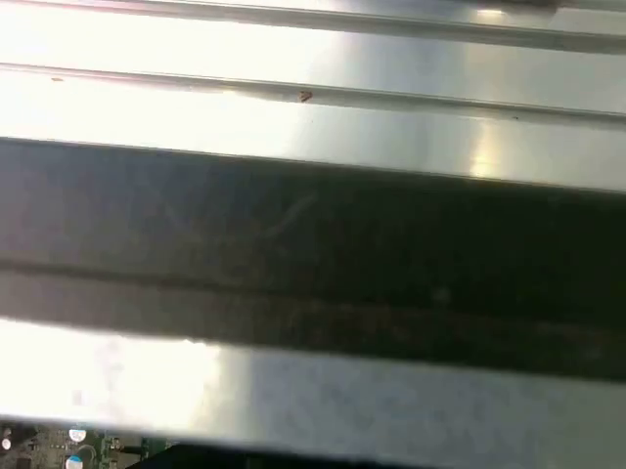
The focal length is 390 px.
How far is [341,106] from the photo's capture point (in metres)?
0.198

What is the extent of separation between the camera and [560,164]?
19.2 centimetres

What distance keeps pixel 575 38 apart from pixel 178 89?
20.4 centimetres

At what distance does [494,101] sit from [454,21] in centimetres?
4.6

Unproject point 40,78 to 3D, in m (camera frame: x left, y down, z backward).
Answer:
(0.142, -0.084, -0.199)

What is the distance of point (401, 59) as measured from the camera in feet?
0.640

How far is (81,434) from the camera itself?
0.567ft

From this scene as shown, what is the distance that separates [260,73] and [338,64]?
40mm

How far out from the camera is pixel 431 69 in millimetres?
194

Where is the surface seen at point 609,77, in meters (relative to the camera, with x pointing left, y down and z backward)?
(-0.149, -0.081, -0.192)

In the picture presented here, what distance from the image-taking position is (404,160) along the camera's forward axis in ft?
0.645

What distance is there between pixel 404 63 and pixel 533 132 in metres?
0.074

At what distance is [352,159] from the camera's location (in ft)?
0.647

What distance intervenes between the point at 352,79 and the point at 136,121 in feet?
0.373

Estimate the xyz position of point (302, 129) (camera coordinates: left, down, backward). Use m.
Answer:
(0.005, -0.056, -0.198)

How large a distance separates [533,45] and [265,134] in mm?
144

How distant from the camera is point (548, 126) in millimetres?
194

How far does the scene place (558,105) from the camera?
193 millimetres
